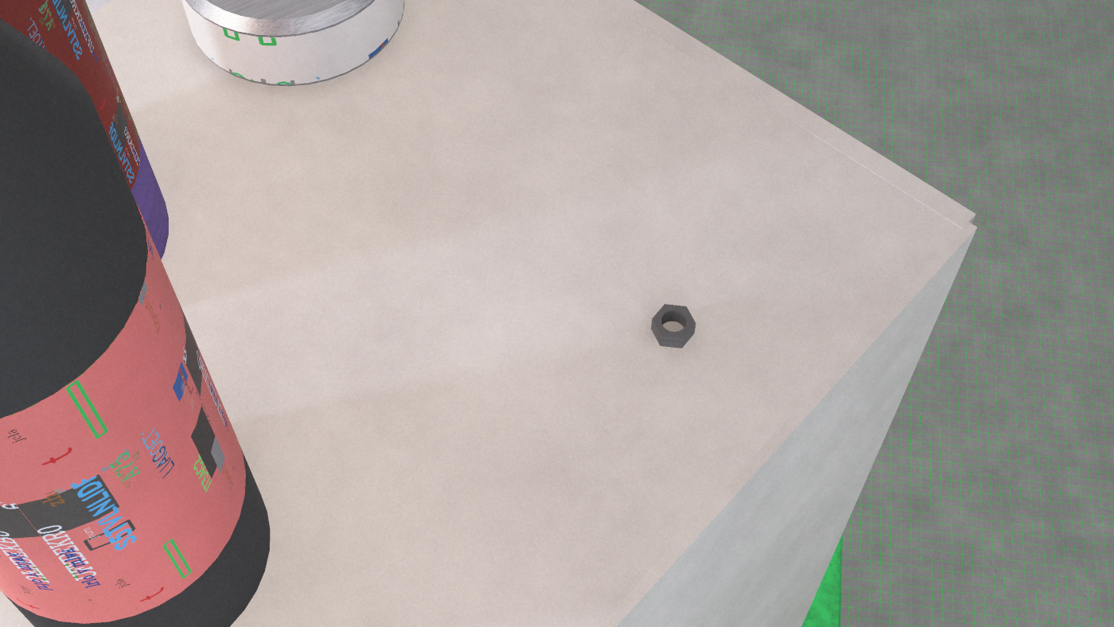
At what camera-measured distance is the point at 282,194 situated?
49.2cm

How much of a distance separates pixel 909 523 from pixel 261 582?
5.061 feet

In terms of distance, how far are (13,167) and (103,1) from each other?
49.3cm

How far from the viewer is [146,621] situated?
1.216ft

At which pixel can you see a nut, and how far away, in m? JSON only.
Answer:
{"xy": [673, 316], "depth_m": 0.460}

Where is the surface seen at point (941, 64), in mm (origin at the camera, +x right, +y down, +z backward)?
(650, -421, -2286)

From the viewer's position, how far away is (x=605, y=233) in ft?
1.585

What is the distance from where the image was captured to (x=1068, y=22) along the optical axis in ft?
7.673

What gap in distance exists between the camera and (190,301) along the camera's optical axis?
46.7 cm

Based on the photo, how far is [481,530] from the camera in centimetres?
42.1

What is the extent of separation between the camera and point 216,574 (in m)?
0.379

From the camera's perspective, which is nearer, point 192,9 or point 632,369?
point 632,369

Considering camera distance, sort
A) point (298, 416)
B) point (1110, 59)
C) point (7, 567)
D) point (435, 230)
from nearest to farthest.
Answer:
point (7, 567)
point (298, 416)
point (435, 230)
point (1110, 59)

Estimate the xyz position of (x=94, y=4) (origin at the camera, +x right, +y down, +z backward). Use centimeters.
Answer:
(-23.8, -15.9, -69.5)

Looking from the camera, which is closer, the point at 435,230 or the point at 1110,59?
the point at 435,230

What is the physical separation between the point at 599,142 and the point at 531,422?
0.121m

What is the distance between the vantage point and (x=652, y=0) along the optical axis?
236.7 centimetres

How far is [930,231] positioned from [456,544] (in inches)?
8.02
